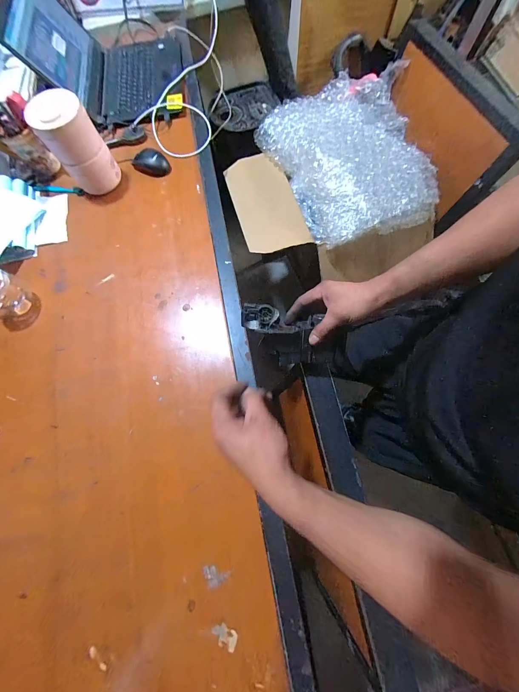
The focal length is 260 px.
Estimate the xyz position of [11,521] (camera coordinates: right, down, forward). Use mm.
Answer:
(-467, 330, 497)

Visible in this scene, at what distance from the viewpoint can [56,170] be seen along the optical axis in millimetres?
763

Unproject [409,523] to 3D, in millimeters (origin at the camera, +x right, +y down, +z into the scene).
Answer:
(155, 184, 274)

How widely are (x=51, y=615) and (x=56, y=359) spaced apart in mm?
462

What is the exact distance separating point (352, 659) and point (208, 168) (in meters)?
1.104

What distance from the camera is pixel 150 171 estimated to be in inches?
28.68

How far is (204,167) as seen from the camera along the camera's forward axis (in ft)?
2.346

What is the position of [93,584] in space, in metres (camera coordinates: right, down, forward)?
(-0.292, 0.422, 0.466)

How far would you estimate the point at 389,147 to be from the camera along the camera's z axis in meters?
0.718

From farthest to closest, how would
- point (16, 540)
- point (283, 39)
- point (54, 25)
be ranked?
1. point (283, 39)
2. point (54, 25)
3. point (16, 540)

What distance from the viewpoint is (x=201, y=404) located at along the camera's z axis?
21.39 inches

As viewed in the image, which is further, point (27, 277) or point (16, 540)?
point (27, 277)

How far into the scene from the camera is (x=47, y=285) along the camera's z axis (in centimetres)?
65.6

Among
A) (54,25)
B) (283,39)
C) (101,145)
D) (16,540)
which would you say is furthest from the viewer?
(283,39)

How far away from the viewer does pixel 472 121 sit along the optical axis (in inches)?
32.51

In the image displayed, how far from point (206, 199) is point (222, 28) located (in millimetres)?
971

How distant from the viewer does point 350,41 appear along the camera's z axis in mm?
1141

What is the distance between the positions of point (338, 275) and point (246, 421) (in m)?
0.658

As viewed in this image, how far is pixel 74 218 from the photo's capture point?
2.385 ft

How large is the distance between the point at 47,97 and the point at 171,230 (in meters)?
0.375

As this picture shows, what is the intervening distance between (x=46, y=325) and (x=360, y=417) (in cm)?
73.7

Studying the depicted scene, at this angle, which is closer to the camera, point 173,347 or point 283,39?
point 173,347

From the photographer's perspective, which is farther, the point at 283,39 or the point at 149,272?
the point at 283,39
